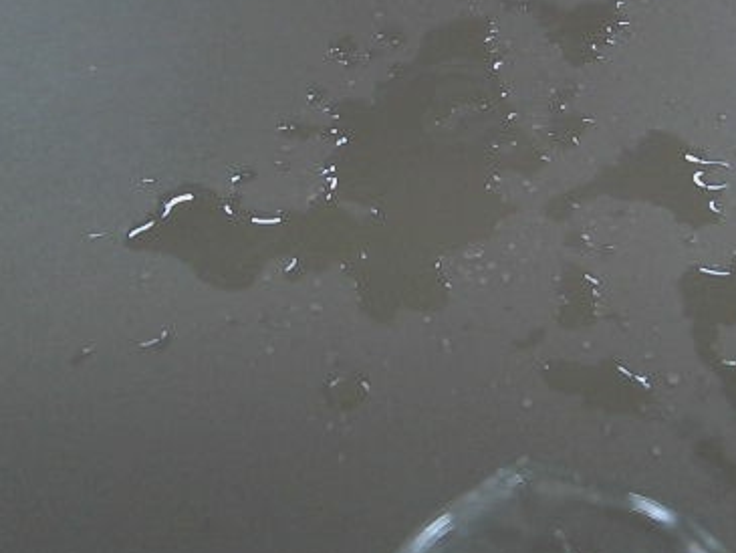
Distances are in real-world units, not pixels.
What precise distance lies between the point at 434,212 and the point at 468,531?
4.54 inches

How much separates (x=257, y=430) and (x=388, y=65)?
15.1 centimetres

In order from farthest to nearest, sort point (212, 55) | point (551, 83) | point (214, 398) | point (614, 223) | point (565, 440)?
point (212, 55) → point (551, 83) → point (614, 223) → point (214, 398) → point (565, 440)

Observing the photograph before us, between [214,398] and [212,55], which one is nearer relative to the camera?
[214,398]

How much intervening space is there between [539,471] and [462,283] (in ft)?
0.203

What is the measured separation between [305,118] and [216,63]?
0.049 m

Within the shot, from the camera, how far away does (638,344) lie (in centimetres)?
23.7

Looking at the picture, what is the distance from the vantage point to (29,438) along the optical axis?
9.50 inches

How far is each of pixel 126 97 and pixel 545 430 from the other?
0.195 meters

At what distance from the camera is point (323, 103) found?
31.9 centimetres

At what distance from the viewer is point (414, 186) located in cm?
28.6

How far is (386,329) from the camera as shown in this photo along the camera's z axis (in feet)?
0.821

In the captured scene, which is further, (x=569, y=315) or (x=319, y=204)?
(x=319, y=204)

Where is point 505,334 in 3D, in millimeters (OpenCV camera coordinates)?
(36, 15, 245)

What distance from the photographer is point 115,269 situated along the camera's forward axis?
0.911 ft

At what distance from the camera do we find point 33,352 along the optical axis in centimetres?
26.0

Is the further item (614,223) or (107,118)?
(107,118)

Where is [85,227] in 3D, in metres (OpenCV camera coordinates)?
(-0.084, -0.015, 0.291)

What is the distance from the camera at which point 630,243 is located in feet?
0.855

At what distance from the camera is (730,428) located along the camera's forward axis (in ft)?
0.713

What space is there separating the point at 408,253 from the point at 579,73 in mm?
101

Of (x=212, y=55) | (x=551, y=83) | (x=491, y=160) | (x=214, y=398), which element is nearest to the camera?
(x=214, y=398)

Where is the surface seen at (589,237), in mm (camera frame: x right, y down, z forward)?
(64, -11, 264)
